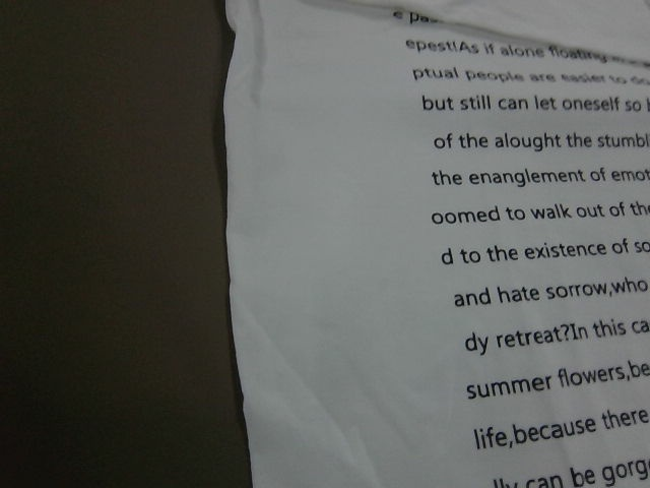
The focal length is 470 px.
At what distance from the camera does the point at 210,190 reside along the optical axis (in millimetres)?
228

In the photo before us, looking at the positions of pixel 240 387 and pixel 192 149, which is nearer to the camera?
pixel 240 387

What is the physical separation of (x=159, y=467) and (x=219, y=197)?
12.0cm

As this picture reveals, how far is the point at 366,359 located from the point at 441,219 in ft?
0.274

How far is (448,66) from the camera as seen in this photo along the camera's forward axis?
278 mm

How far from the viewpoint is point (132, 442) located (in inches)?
7.50

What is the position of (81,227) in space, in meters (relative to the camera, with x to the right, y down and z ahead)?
(-0.109, -0.009, 0.211)

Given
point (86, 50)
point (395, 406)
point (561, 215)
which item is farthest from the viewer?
point (561, 215)

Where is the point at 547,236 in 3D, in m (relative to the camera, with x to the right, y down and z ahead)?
(0.121, -0.006, 0.257)

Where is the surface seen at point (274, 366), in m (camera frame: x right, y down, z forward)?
(-0.022, 0.053, 0.209)

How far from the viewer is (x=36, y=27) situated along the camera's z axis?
23.5cm

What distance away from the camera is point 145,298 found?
208 mm

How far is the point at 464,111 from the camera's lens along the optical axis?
0.883 ft

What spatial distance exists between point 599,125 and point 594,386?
0.511ft

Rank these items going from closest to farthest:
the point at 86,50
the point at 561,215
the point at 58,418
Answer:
the point at 58,418 < the point at 86,50 < the point at 561,215

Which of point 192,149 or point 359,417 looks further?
point 192,149

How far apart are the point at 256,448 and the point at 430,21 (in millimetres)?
255

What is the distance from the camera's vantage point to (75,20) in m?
0.240

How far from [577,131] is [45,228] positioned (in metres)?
0.290

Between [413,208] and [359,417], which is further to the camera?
[413,208]

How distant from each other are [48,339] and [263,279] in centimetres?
9.2

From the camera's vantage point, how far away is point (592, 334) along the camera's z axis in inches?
9.62

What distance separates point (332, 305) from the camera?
222 millimetres
